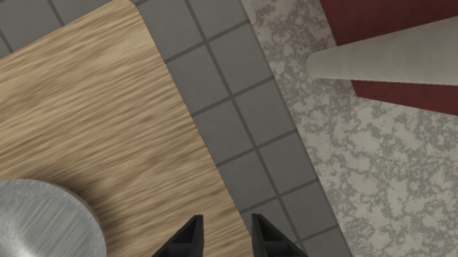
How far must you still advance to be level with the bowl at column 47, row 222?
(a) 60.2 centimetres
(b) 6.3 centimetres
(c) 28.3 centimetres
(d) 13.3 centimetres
b
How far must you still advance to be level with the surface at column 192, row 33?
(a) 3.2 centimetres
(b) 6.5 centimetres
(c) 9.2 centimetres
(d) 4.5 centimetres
b
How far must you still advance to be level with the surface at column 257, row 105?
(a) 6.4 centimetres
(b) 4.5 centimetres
a
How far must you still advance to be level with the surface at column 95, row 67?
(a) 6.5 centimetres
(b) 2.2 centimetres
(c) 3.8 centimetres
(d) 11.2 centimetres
a
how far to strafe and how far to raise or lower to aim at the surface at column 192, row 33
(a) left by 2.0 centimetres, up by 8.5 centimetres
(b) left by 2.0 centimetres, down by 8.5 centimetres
a
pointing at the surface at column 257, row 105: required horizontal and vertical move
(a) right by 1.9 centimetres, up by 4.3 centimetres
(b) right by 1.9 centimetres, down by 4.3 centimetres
a
